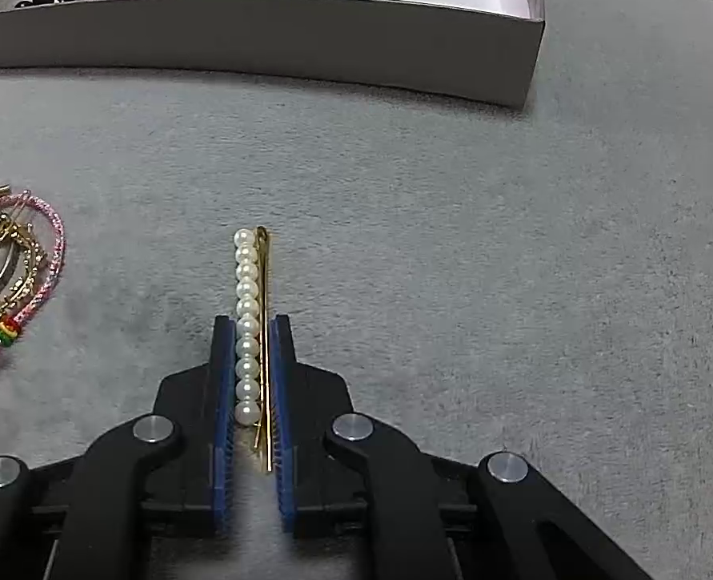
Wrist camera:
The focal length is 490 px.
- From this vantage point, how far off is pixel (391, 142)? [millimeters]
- 159 millimeters.
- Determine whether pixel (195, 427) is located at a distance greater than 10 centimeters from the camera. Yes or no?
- No.
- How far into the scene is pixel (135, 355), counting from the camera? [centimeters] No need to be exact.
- 11 centimeters.
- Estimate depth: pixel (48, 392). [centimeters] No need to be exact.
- 11 centimeters.
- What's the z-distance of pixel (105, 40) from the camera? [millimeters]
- 168 millimeters.
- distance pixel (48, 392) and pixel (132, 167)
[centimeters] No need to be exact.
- 8 centimeters.
